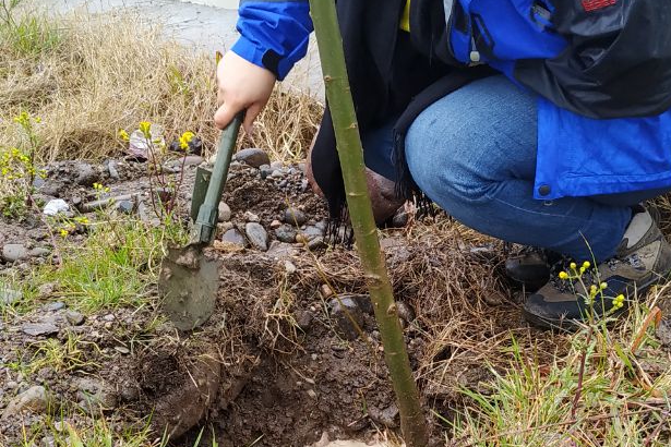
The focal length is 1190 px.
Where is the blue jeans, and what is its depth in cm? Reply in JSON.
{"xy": [498, 171], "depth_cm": 165.1}
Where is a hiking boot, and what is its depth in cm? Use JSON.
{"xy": [604, 278], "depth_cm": 174.9}
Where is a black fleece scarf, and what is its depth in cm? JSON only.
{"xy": [379, 10], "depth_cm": 162.0}
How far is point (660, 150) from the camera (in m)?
1.601
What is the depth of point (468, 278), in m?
1.886
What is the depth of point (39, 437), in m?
1.575
